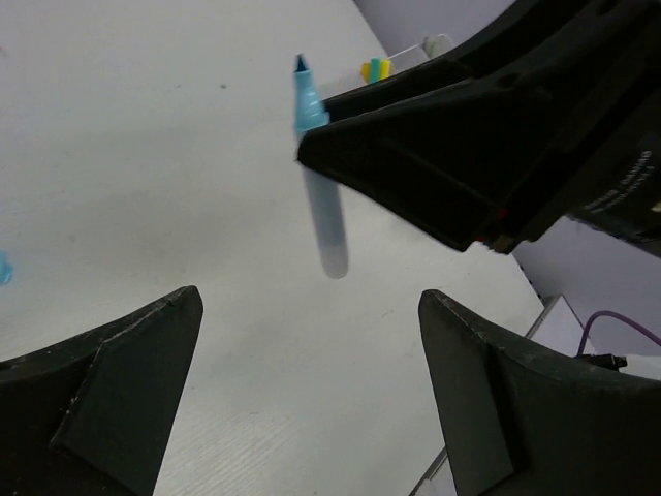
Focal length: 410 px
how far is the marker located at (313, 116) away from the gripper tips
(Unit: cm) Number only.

7.1

